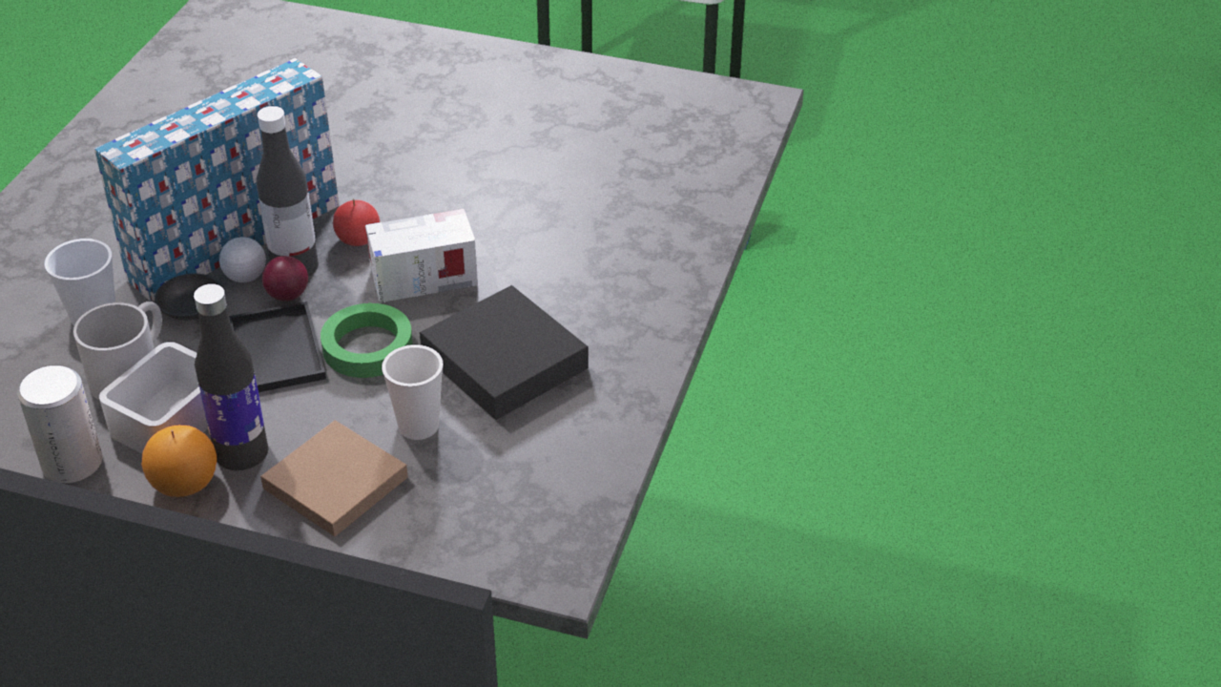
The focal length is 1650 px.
Prompt: Find the depth of the box at pixel (422, 255). Report lengths in feet. Round it. Write numbers in words.
Response: Seven feet.

Prompt: 1 foot wide hole, the box at pixel (422, 255) pass or not
Response: Yes.

Prompt: Camera-to-can at pixel (60, 424) range (feet)? Round it. Write numbers in words.
Response: Six feet.

